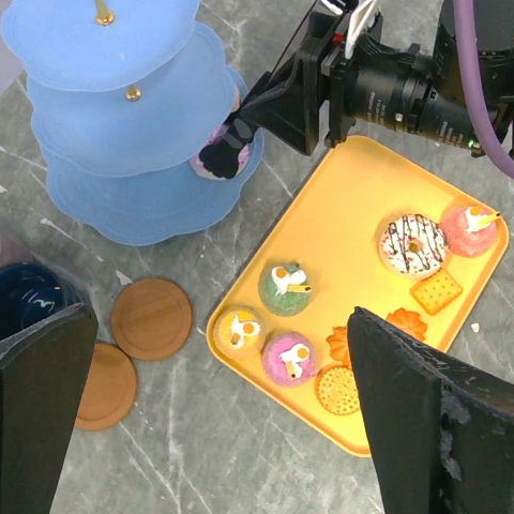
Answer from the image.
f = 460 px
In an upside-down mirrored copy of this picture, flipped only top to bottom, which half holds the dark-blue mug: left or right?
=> left
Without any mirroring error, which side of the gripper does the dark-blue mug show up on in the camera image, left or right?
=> left
